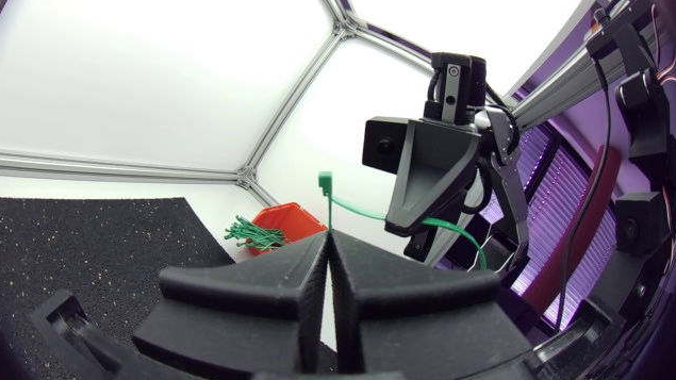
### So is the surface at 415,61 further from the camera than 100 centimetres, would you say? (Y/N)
N

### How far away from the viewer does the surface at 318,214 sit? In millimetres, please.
The camera is 866 millimetres from the surface at 318,214.

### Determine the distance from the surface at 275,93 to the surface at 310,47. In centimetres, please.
~21.7 centimetres

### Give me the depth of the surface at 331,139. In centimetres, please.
84.3 centimetres, roughly.

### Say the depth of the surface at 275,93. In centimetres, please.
Looks like 80.6 centimetres.

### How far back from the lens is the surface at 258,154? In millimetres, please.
The surface at 258,154 sits about 906 millimetres away.

